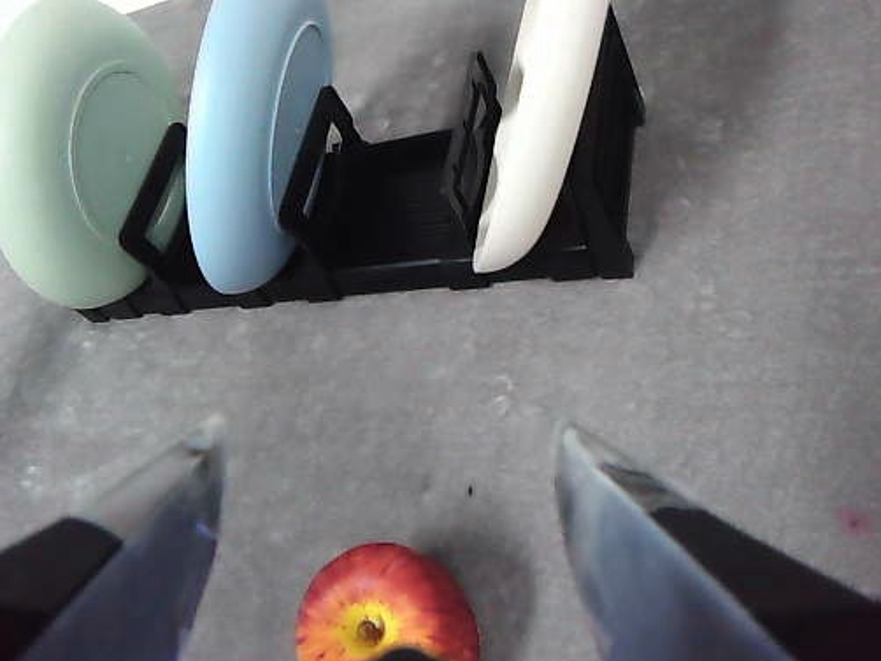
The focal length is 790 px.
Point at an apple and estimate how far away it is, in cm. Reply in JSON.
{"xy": [376, 600], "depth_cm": 30.6}
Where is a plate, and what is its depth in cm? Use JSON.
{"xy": [264, 65], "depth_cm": 37.7}
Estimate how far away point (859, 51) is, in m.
0.41
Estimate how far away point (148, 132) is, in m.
0.53
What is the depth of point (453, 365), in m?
0.43
